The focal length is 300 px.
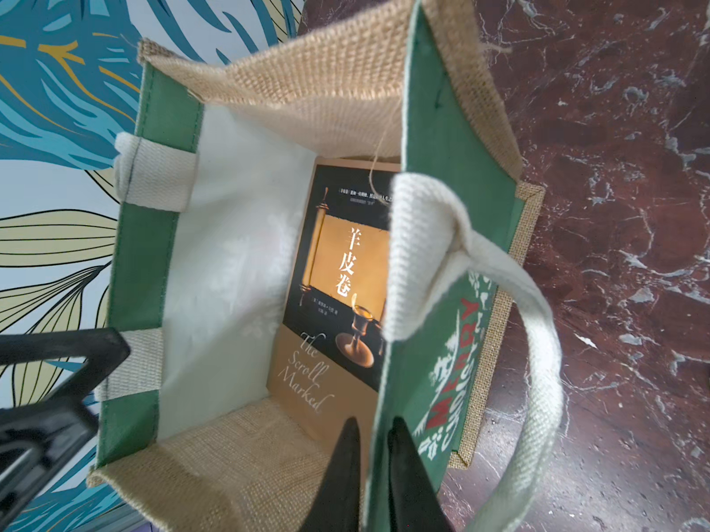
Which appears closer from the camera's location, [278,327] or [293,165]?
[293,165]

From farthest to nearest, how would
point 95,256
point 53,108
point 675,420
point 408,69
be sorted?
point 95,256, point 53,108, point 675,420, point 408,69

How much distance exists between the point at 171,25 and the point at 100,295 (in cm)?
36.0

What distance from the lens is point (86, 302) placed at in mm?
439

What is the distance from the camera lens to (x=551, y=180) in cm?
25.1

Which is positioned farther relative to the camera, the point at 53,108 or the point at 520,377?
the point at 53,108

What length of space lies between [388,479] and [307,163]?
23.0cm

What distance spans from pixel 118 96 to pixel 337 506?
19.84 inches

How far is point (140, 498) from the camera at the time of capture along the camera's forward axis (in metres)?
0.190

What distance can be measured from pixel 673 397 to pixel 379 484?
9.93 inches

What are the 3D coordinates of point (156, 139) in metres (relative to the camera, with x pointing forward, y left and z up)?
(0.183, 0.117, 0.070)

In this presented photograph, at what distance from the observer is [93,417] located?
106 mm

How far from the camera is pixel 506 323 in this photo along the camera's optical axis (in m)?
0.268

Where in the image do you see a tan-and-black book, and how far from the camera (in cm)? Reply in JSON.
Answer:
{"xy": [344, 275], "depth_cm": 23.4}

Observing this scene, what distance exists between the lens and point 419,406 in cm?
12.3

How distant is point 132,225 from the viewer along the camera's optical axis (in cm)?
19.2

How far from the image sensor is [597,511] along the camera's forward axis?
225 mm

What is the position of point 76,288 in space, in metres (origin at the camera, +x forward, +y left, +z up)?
(0.426, 0.374, -0.029)
